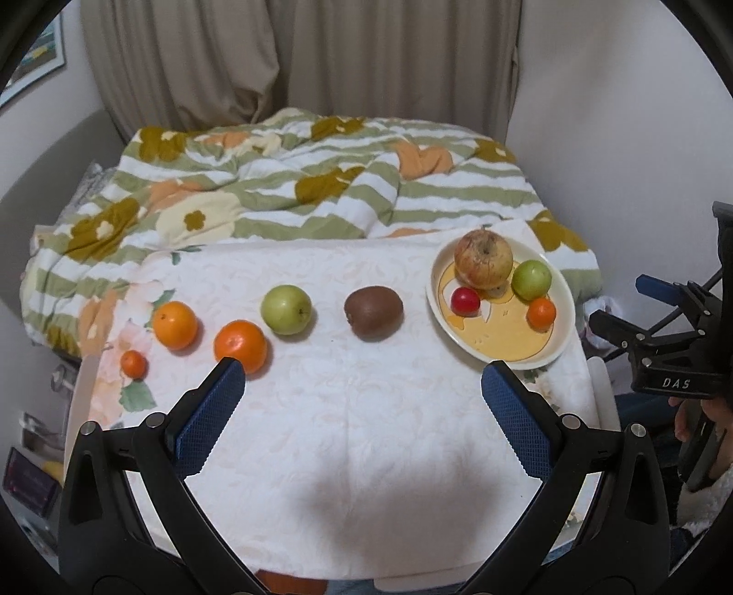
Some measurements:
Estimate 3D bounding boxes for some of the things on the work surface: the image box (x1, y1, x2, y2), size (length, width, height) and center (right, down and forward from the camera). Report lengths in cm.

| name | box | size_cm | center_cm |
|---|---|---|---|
| orange fruit | [152, 301, 198, 351] | [5.5, 4.6, 4.7] | [-22.1, 4.1, 27.9] |
| orange fruit | [526, 297, 557, 332] | [3.2, 3.1, 3.8] | [20.7, 2.8, 29.7] |
| brown kiwi | [344, 286, 404, 340] | [5.7, 4.8, 3.8] | [0.9, 2.1, 30.1] |

